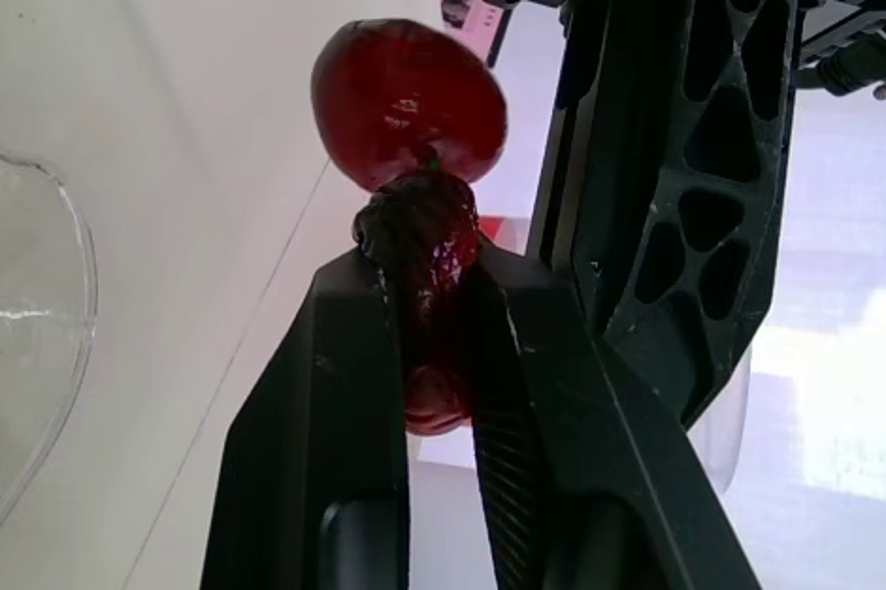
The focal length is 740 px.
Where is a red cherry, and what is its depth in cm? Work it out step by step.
Position in the image: (408, 100)
Edge pixels: (315, 111), (499, 93)
Span in pixels = sqrt((499 - 315)**2 + (111 - 93)**2) = 185 px
Actual span ~ 2.7 cm
Distance = focal length * actual span / span in pixels = 740 * 2.7 / 185 = 10.8 cm
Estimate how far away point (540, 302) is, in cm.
7.7
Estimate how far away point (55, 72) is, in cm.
24.5
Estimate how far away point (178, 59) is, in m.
0.309
